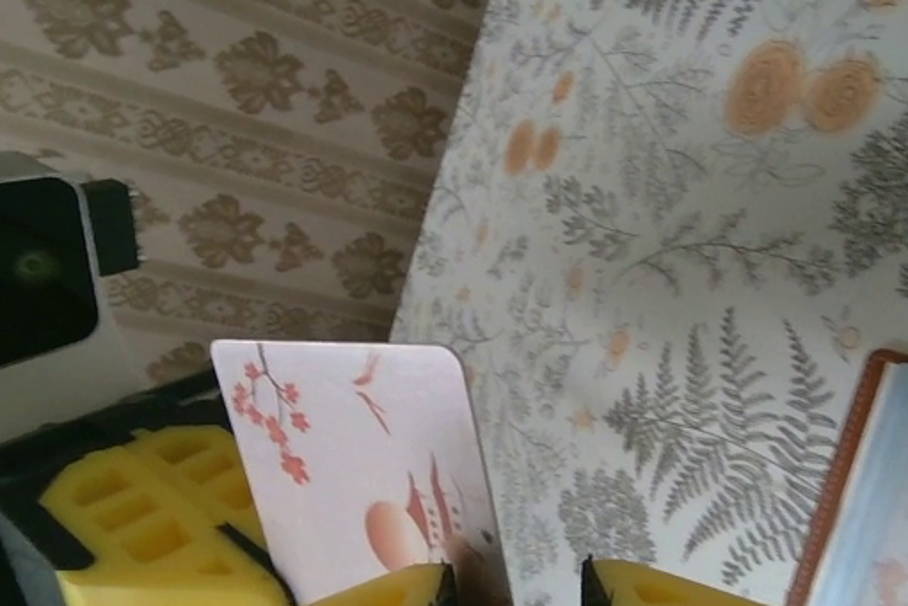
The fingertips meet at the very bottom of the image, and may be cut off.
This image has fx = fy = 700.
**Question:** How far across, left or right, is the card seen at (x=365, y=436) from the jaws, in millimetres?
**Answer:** 21 millimeters to the left to line up with the card seen at (x=365, y=436).

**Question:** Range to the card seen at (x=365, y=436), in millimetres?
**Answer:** The depth is 94 millimeters.

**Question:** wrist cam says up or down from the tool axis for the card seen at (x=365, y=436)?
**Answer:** Up, in its own frame.

